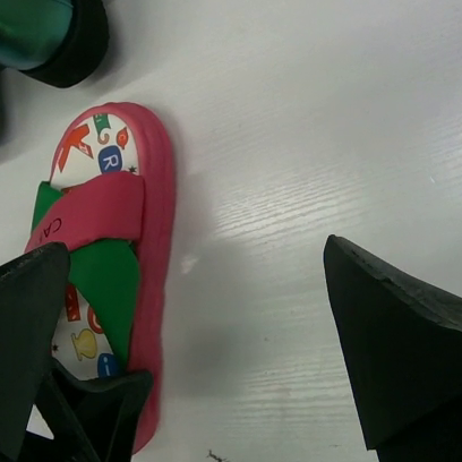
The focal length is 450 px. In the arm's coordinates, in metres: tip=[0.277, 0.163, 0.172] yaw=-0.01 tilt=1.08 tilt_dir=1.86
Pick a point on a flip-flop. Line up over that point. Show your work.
Flip-flop: at (107, 204)
Where the gripper would land: (320, 250)
Offset right in the image: about -0.119 m
Offset up in the image: about 0.031 m
Image right, in the arm's axes = (cos(yaw), sin(yaw)) = (cos(-0.01), sin(-0.01)) = (1.000, -0.010)
Image up, in the arm's axes = (-sin(yaw), cos(yaw)) = (0.010, 1.000)
Move = offset right * image right + offset up * image up = -0.119 * (1.000, -0.010) + 0.031 * (0.010, 1.000) = (-0.119, 0.032) m
New position = tip + move = (0.277, 0.163) + (-0.119, 0.032) = (0.158, 0.195) m
Length of the move = sqrt((-0.119)^2 + 0.032^2) = 0.123 m
Already lined up (within 0.02 m)? 0.123 >= 0.02, so no
